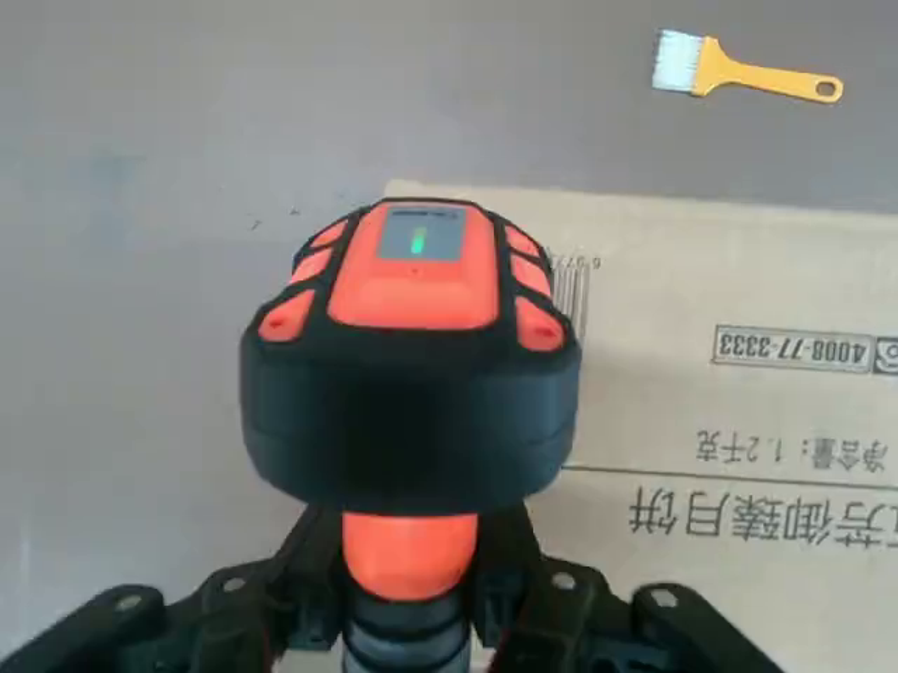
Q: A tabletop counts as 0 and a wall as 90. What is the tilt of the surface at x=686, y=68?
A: Approximately 1 degree
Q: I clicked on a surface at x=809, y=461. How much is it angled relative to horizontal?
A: Approximately 1 degree
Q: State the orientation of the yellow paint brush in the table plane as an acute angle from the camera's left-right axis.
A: Approximately 11 degrees
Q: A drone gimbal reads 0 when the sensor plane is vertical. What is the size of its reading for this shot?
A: Approximately 84 degrees
